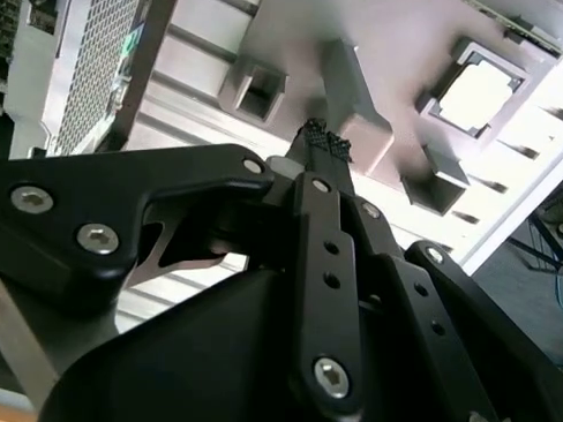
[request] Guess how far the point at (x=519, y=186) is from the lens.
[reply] approximately 16.1 inches
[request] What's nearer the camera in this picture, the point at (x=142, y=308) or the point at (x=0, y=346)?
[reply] the point at (x=0, y=346)
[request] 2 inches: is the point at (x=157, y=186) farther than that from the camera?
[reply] yes
